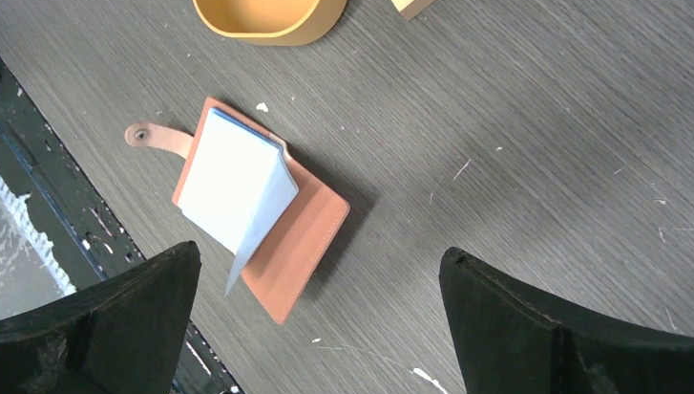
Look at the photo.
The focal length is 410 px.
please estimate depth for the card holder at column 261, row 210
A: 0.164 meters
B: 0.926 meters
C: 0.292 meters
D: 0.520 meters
C
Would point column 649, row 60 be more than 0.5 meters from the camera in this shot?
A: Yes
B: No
B
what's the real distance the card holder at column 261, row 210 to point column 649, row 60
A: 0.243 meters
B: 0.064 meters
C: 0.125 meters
A
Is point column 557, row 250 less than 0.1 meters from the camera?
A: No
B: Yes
A
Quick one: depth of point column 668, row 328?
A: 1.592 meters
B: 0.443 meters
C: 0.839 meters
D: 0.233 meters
D
